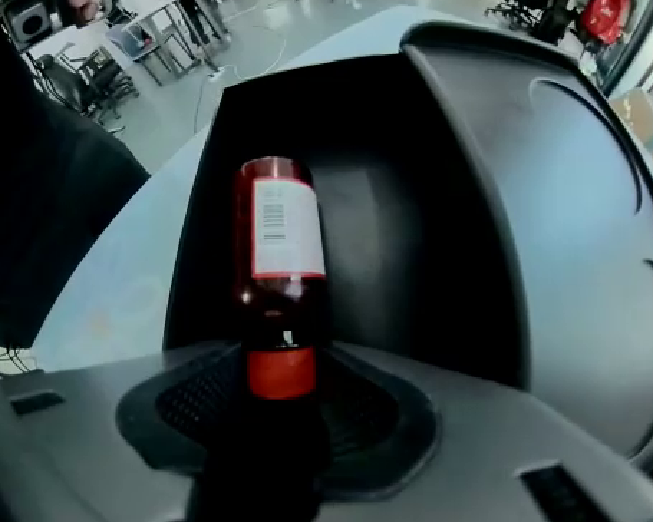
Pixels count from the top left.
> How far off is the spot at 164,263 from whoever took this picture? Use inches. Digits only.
5.4
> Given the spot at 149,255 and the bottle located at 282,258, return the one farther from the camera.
spot at 149,255
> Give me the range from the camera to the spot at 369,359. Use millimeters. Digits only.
81
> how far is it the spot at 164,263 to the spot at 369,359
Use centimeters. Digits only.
15.5
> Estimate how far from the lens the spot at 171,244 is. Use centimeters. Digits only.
14.1
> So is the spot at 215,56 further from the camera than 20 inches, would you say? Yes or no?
yes
